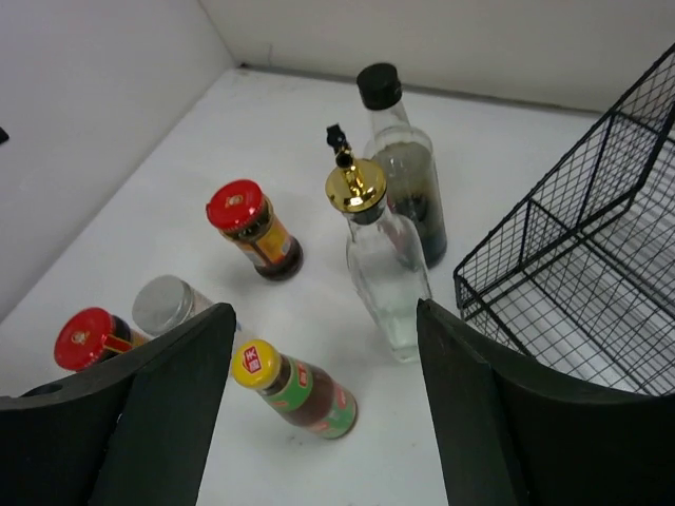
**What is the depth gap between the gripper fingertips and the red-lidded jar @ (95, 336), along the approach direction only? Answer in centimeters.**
12 cm.

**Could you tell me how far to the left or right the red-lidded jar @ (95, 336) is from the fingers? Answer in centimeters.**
24 cm to the left.

